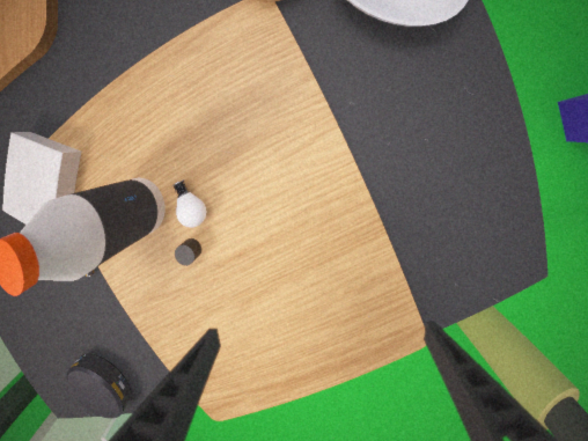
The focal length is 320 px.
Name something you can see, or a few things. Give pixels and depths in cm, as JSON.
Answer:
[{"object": "can", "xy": [98, 386], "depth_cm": 28.6}, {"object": "cap", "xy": [188, 251], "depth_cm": 25.5}, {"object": "tray", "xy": [30, 29], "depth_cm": 22.9}, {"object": "bottle", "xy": [78, 234], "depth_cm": 15.3}, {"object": "bulb", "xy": [189, 206], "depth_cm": 24.4}, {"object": "box", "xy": [37, 174], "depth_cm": 23.5}]

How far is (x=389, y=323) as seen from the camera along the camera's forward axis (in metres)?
0.286

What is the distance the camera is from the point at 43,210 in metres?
0.146

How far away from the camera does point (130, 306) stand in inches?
11.58

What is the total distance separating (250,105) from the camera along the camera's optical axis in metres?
0.247

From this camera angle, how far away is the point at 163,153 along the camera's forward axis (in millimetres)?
258

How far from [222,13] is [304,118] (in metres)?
0.121

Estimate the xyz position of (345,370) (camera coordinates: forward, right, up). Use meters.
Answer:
(0.301, 0.051, -0.156)

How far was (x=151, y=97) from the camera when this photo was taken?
247 mm

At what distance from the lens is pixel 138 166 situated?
261 mm

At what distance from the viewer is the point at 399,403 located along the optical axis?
1395mm

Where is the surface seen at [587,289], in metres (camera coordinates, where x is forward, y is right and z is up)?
(1.216, 1.658, -0.388)

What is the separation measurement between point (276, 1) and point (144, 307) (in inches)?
12.30

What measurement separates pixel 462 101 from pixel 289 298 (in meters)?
0.237

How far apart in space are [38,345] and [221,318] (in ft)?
1.006
